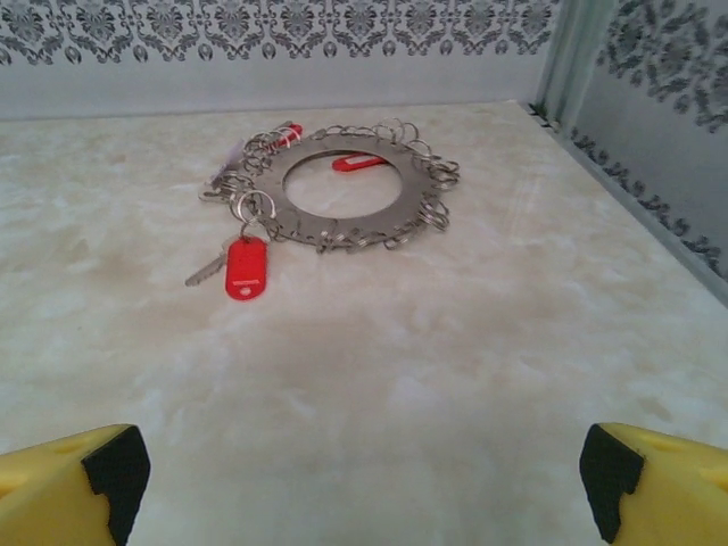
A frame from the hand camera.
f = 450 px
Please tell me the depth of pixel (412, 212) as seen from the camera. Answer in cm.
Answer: 29.9 centimetres.
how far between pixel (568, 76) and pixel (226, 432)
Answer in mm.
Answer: 484 millimetres.
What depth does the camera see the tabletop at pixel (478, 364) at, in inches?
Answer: 8.4 inches.
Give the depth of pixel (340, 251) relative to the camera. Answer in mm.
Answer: 273 millimetres.
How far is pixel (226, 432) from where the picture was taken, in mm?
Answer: 184 millimetres.
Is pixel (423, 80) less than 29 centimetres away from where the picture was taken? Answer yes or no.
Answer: No.
